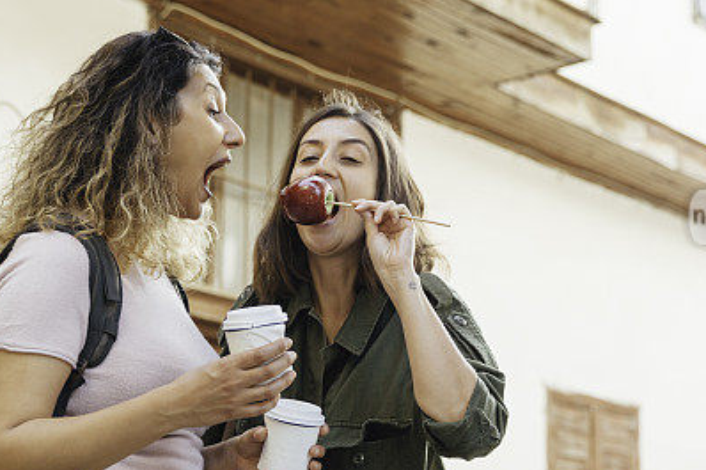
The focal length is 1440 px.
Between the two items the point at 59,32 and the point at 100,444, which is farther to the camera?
the point at 59,32

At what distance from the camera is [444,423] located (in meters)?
2.78

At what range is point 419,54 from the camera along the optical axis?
8.51m

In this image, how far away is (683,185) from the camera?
11.0m

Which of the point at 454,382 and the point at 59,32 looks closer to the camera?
the point at 454,382

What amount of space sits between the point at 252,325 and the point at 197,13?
5.60 m

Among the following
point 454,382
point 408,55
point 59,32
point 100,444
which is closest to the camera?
point 100,444

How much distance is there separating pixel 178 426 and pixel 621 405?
342 inches

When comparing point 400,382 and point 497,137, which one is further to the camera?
point 497,137

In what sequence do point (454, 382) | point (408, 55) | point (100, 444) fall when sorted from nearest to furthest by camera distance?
point (100, 444), point (454, 382), point (408, 55)

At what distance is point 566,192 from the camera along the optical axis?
34.3 feet

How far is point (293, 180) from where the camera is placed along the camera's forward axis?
320 centimetres

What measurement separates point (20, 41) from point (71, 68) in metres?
0.29

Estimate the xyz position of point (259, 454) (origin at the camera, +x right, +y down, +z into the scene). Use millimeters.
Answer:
(-172, 406, 2668)

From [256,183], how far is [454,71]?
1493 mm

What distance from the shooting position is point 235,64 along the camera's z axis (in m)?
8.14

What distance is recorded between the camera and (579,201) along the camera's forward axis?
10593mm

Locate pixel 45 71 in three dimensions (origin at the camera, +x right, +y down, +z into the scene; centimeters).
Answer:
(-153, -81, 715)

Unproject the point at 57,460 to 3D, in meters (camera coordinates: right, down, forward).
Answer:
(-0.45, 0.34, 2.19)

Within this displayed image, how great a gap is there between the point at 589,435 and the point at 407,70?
10.3 ft

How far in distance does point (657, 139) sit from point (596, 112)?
30.7 inches

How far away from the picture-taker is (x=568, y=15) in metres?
8.41

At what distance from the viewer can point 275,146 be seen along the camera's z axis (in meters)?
8.32
